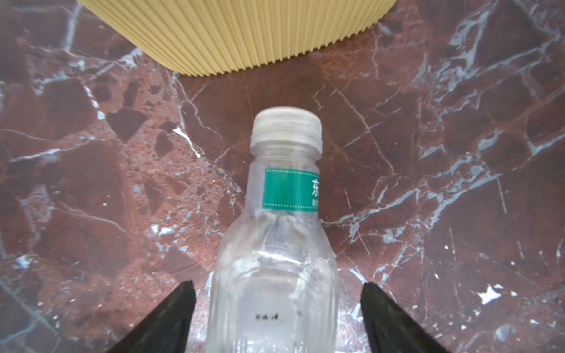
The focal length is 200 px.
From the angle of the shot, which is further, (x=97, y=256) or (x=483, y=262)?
(x=97, y=256)

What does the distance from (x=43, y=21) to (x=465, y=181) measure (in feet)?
1.060

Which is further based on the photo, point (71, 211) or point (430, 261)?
point (71, 211)

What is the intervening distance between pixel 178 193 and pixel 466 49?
21.4cm

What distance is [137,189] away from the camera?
0.478 feet

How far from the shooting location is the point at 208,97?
0.467 ft

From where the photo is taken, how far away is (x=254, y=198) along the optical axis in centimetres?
10.0

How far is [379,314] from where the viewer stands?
0.252 ft

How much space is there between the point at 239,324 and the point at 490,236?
0.160 meters

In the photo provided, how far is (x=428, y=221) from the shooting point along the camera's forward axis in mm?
130

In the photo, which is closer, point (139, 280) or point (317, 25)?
point (317, 25)

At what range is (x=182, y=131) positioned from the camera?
0.143 meters

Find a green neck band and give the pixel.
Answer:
[288,190]

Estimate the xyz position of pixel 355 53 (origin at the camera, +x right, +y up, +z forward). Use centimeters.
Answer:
(5.4, 7.9, 13.5)

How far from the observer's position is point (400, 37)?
0.434ft

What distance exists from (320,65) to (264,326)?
144 mm

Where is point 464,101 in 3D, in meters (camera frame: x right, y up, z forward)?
(0.123, 0.047, 0.129)

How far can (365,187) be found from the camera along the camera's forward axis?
0.133m
